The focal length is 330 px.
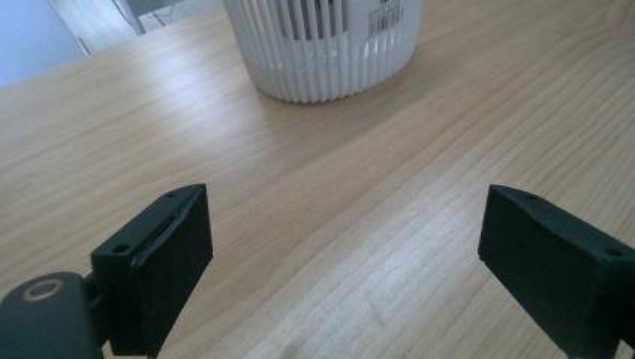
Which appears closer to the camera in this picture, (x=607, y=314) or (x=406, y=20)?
(x=607, y=314)

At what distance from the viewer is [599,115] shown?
209mm

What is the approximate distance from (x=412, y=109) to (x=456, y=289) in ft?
0.442

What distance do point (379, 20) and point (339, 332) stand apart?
0.621 feet

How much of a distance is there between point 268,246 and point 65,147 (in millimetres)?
206

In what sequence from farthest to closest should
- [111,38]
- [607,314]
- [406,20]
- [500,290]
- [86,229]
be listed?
[111,38], [406,20], [86,229], [500,290], [607,314]

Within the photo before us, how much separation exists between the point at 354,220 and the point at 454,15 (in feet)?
0.897

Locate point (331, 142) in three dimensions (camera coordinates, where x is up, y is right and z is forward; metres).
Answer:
(0.025, 0.010, 0.222)

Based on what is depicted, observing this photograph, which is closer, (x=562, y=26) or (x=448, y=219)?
(x=448, y=219)

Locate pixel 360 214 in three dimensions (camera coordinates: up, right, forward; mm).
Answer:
(-19, 23, 180)

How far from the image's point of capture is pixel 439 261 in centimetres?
15.6

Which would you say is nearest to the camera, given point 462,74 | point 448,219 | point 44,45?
point 448,219

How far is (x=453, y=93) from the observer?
244mm

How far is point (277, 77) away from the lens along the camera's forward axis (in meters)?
0.238

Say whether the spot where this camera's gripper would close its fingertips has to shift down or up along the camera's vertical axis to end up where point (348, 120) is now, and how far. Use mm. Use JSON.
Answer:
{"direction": "up", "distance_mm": 51}

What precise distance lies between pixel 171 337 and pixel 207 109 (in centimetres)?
17.9

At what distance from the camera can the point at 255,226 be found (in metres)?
0.184

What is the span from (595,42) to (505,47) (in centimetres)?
6.8

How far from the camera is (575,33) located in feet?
0.918

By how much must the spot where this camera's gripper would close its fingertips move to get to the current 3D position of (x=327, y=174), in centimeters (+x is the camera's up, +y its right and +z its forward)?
(1.1, -0.4, 9.0)

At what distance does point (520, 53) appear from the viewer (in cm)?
27.0

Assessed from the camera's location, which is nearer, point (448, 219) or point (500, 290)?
point (500, 290)

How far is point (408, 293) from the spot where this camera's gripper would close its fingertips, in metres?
0.065

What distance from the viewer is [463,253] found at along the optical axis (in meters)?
0.157

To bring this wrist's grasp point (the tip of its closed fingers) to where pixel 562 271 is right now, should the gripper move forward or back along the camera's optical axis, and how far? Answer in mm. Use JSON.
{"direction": "back", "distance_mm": 45}

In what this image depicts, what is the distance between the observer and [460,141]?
0.683 ft

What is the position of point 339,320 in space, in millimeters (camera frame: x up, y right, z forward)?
(-63, 10, 144)
